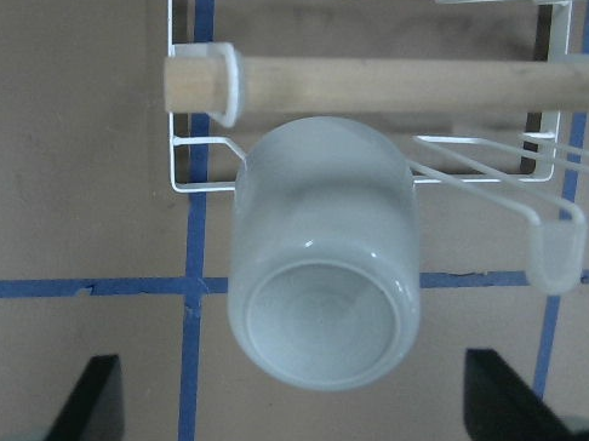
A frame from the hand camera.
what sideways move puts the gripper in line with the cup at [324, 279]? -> The side-to-side move that centers the gripper on the cup at [324, 279] is 0.4in to the right.
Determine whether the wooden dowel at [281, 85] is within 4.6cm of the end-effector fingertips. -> no
